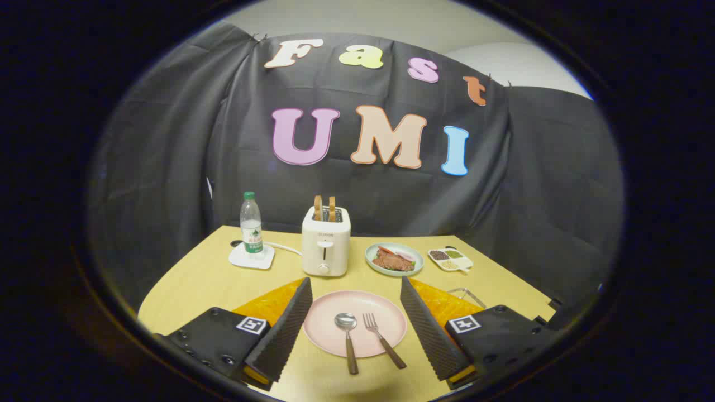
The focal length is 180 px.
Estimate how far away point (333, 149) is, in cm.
78.8
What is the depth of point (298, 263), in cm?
49.2
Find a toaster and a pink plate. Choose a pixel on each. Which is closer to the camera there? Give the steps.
Toaster: pixel (324, 233), depth ≈ 41.3 cm
Pink plate: pixel (353, 302), depth ≈ 35.9 cm
Depths: 35.9 < 41.3
Closer: pink plate
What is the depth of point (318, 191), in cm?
82.5
